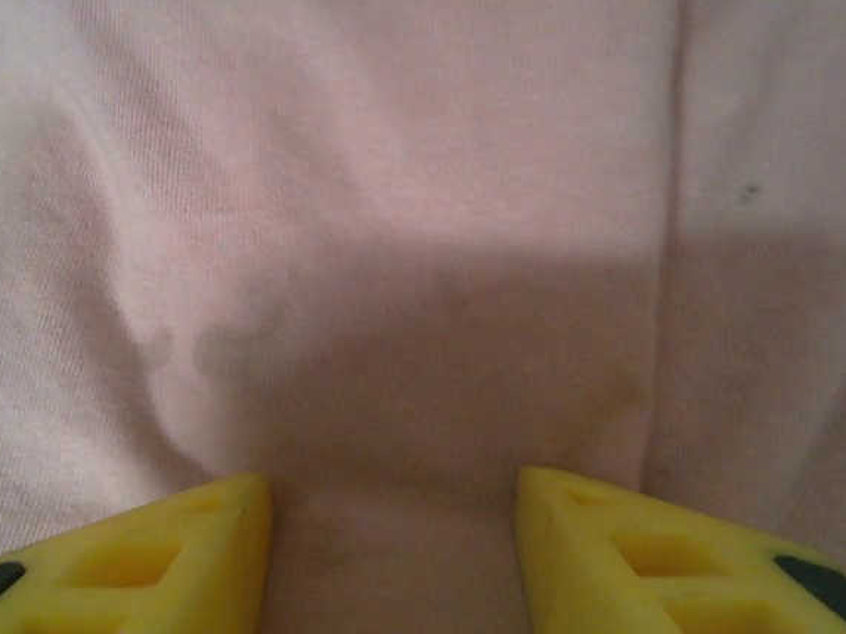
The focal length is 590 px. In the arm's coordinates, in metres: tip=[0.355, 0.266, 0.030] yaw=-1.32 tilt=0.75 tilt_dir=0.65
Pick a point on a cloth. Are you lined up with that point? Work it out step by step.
Cloth: at (384, 217)
Where the gripper would land if it went straight down: (400, 498)
Gap right in the picture ≈ 0.002 m
Gap up in the picture ≈ 0.045 m
Picture right, in the arm's axes = (cos(yaw), sin(yaw)) = (cos(-1.32), sin(-1.32)) = (0.248, -0.969)
Picture up, in the arm's axes = (-sin(yaw), cos(yaw)) = (0.969, 0.248)
Move = gap right · picture right + gap up · picture up = 0.002 · (0.248, -0.969) + 0.045 · (0.969, 0.248) = (0.044, 0.009) m
New position = tip + move = (0.355, 0.266) + (0.044, 0.009) = (0.399, 0.275) m
Distance to move = √(0.044² + 0.009²) = 0.045 m
Lined up (within 0.02 m)? 0.045 ≥ 0.02, so no
